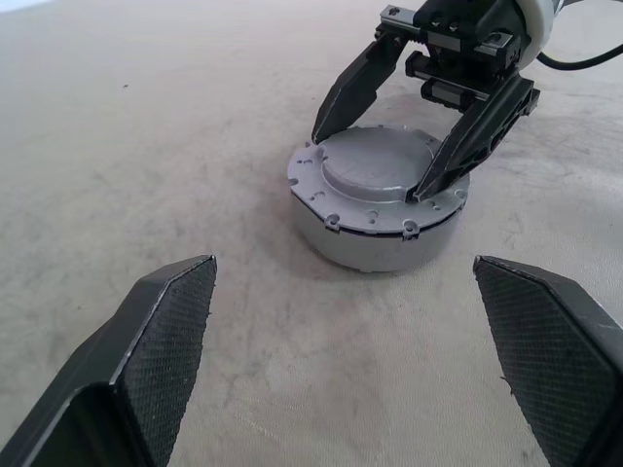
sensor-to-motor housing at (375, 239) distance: 0.170 metres.
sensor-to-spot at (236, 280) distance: 0.186 metres.
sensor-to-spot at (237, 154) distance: 0.258 metres.
